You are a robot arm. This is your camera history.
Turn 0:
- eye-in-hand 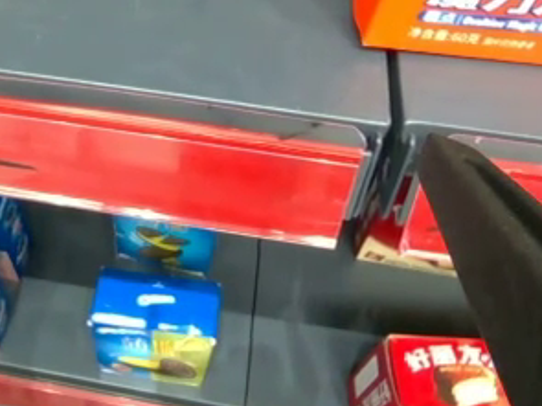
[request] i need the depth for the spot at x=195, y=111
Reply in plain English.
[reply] The depth is 22.2 cm.
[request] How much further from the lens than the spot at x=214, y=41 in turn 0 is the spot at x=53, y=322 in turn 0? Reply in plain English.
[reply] 33.1 cm, approximately.
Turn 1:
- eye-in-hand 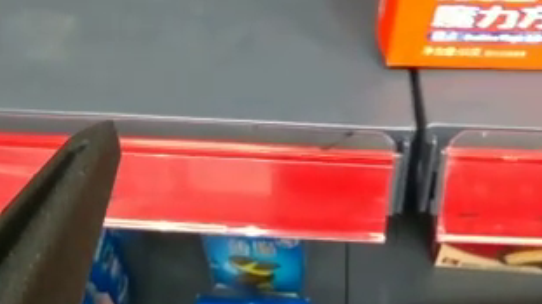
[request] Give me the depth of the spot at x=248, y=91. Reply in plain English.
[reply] Somewhere near 25.5 cm.
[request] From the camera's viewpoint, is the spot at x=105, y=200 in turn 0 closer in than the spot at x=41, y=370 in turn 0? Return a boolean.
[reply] True
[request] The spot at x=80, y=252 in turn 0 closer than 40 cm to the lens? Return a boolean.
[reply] False
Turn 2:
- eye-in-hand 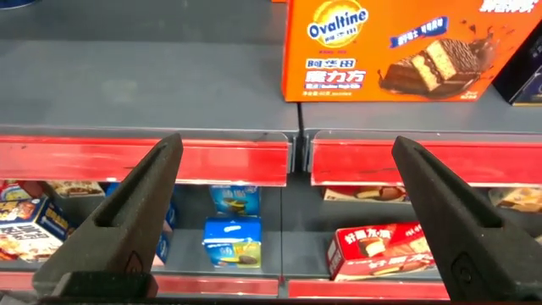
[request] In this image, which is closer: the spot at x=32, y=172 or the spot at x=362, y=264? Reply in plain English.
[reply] the spot at x=32, y=172
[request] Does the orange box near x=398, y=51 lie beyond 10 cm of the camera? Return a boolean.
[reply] True
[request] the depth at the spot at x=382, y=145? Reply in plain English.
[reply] Maybe 23.0 cm.
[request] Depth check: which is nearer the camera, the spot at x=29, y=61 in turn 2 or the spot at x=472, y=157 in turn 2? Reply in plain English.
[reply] The nearer one is the spot at x=472, y=157 in turn 2.
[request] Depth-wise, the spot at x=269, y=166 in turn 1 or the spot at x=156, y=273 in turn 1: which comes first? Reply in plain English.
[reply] Looks like the spot at x=269, y=166 in turn 1.
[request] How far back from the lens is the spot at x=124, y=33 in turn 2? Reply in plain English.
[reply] 34.0 cm, roughly.
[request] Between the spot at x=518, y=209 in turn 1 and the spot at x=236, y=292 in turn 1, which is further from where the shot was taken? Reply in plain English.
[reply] The spot at x=236, y=292 in turn 1 is further.
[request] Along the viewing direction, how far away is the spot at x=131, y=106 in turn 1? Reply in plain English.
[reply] About 24.9 cm from the camera.
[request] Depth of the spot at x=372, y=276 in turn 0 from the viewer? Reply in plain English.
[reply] I'd estimate 66.4 cm.
